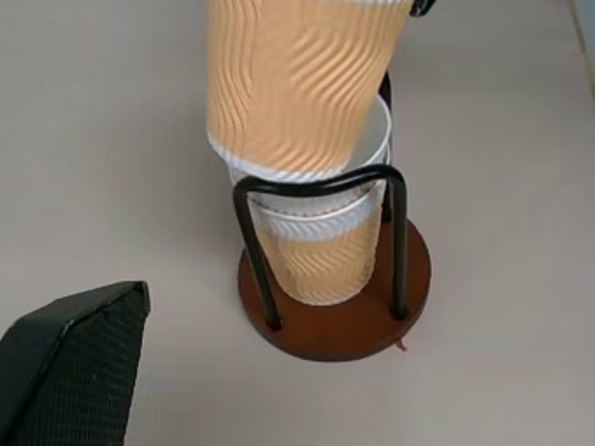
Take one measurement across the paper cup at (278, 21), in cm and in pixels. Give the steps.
Actual size ≈ 6.3 cm
Edge pixels: (209, 20), (404, 23)
Apparent size = √((404 − 209)² + (23 − 20)²) = 195 px
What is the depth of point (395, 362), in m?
0.348
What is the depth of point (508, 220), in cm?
38.8
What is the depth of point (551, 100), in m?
0.434
